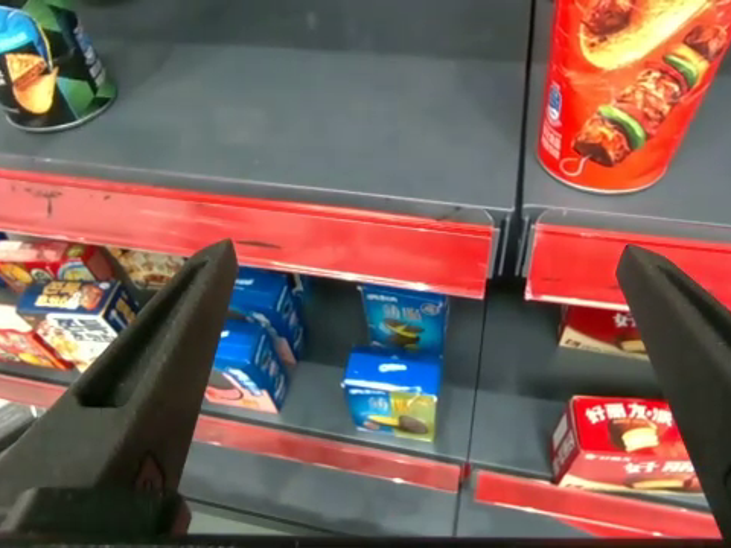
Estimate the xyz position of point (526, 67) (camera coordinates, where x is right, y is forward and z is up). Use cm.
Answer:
(10.4, 31.5, 13.4)

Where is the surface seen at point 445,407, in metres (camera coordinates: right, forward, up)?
(0.093, 0.568, -0.153)

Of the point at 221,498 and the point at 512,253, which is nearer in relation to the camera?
the point at 512,253

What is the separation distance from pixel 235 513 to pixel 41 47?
0.76m

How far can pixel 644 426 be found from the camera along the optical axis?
43.3cm

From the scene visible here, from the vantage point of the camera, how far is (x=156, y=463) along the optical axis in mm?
83

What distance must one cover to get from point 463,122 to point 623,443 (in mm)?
330

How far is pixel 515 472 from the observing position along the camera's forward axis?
20.36 inches

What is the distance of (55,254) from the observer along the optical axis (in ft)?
1.86

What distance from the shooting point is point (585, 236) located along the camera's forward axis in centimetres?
23.1

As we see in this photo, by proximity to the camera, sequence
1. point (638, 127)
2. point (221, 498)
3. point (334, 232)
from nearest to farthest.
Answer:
point (638, 127)
point (334, 232)
point (221, 498)

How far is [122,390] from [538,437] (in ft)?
1.73

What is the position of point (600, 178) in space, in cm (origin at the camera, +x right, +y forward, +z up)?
(11.4, 23.3, 4.6)

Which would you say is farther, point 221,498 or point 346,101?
point 221,498

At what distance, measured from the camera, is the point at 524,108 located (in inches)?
11.28

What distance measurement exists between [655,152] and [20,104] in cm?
34.7

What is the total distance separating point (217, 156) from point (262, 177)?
0.118 feet

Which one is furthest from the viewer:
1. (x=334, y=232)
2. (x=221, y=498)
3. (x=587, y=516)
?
(x=221, y=498)

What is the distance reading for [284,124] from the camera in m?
0.30

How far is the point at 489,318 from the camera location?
0.63 m

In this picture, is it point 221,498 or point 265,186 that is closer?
point 265,186

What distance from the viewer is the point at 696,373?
88mm

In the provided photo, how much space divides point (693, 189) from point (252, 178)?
227 millimetres
